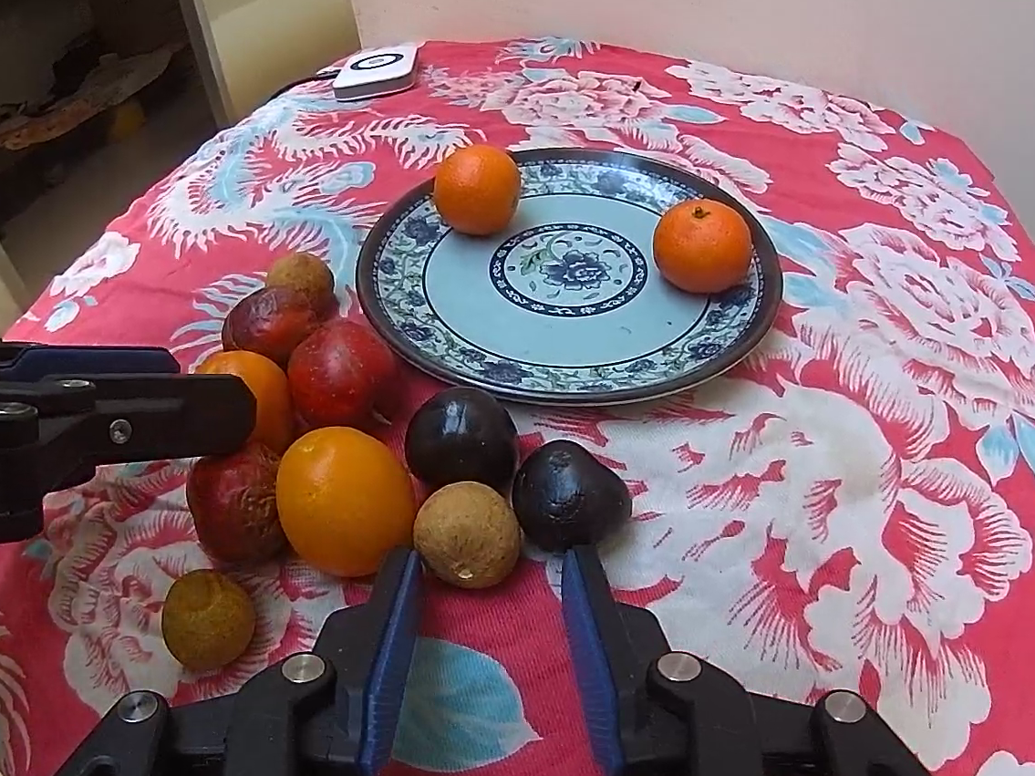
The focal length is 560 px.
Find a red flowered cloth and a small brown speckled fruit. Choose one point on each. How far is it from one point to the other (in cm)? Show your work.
Red flowered cloth: pixel (905, 506), depth: about 12.8 cm
Small brown speckled fruit: pixel (465, 531), depth: about 11.7 cm
Difference across the image: about 12.4 cm
Depth difference = 12.8 - 11.7 = 1.1 cm
Total distance = sqrt(difference across the image^2 + depth difference^2) = sqrt(12.4^2 + 1.1^2) = 12.4 cm
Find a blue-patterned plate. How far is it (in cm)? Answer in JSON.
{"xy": [556, 308], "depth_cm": 18.4}
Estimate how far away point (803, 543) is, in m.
0.13
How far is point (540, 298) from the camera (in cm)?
18.7
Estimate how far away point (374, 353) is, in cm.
14.8
